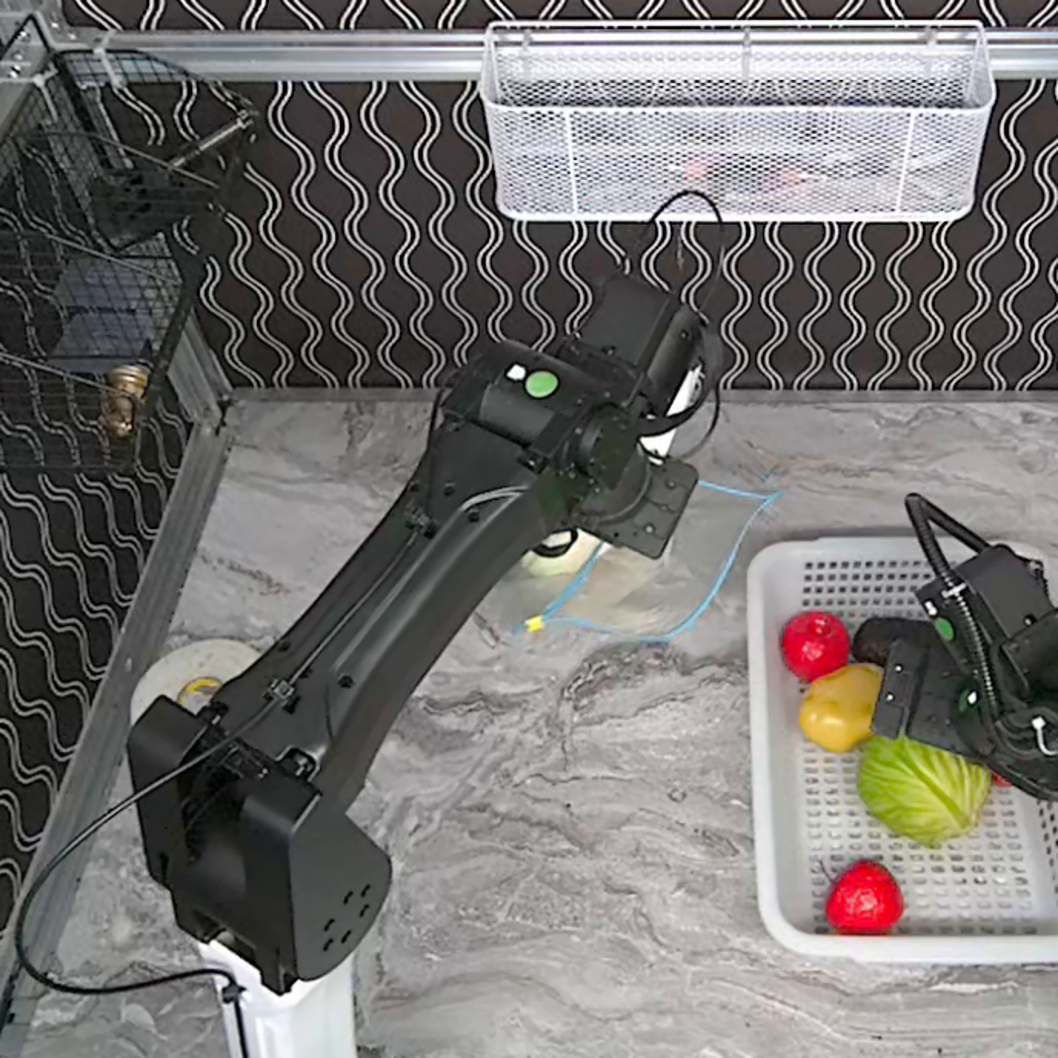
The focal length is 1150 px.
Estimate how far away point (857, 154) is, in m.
0.97
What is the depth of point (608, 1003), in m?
0.85
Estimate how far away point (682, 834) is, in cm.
92.6
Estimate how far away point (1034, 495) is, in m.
1.15
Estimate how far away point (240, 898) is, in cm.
49.7
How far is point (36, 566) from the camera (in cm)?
95.9
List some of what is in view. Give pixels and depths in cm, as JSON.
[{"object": "small red toy apple", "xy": [817, 645], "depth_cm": 97.1}, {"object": "red toy fruit front", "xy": [863, 898], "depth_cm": 83.1}]
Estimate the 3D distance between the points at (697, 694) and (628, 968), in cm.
24.1
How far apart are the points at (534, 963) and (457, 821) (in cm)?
13.3
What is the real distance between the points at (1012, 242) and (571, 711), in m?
0.62
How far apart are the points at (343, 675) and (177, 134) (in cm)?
74.7
